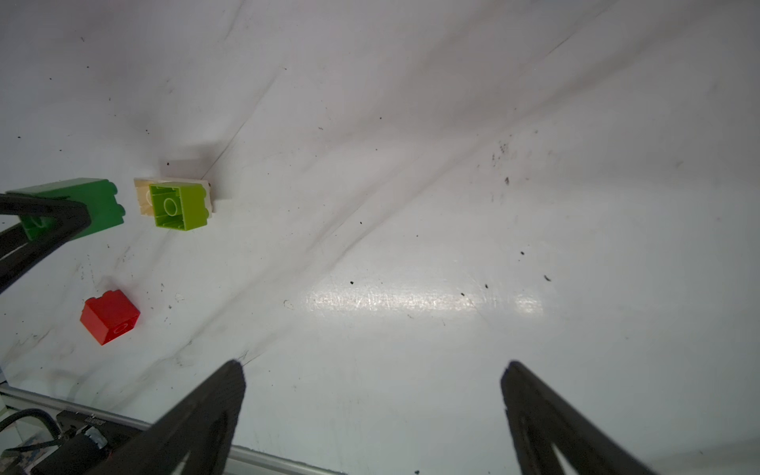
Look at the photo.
Question: From the fingertips, how would one move along the gripper's axes to arrive at the lime green brick at (x=180, y=211)?
Answer: 15.1 cm to the left, 0.5 cm up, 12.8 cm forward

